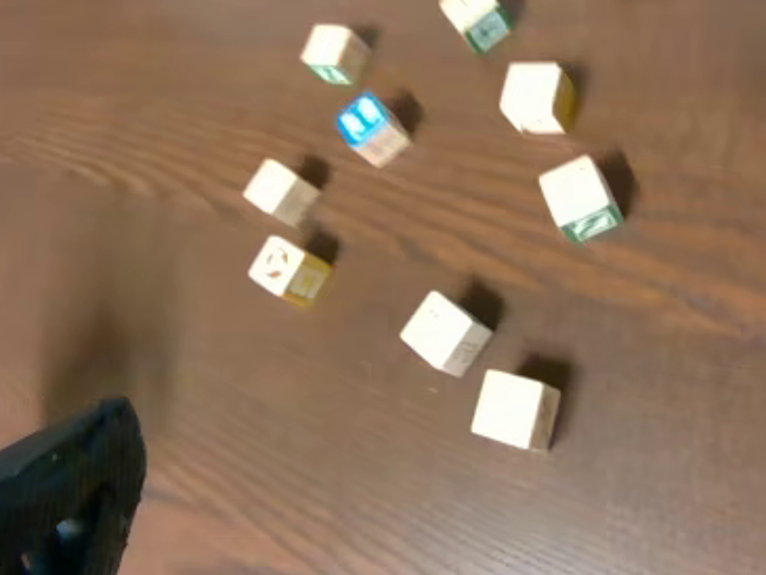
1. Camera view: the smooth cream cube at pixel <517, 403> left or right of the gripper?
Right
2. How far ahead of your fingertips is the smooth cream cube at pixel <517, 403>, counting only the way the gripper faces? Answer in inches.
Approximately 7.1 inches
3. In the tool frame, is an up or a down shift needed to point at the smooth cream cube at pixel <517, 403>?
Down
